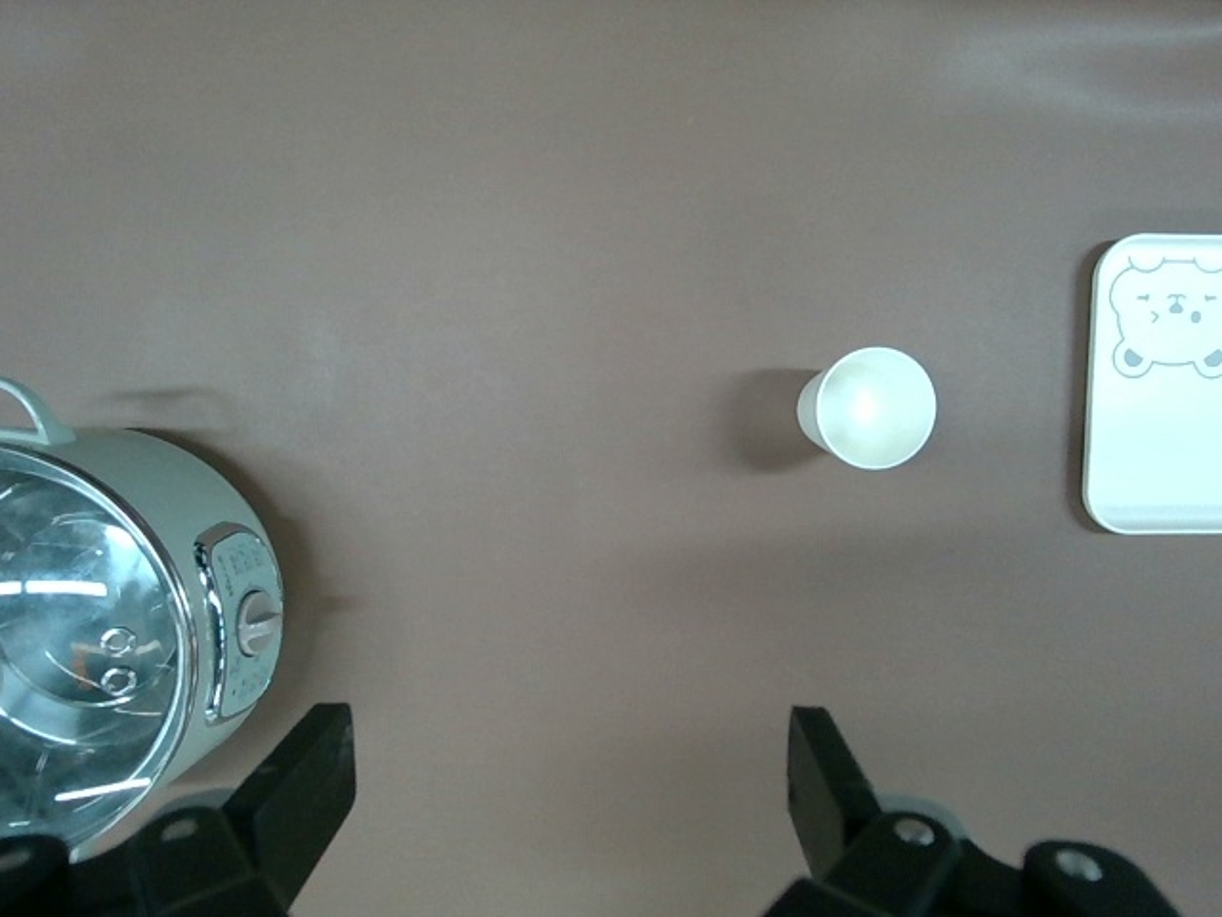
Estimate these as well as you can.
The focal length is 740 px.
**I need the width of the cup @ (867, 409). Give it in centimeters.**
8.5 cm

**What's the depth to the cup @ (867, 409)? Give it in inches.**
20.3 in

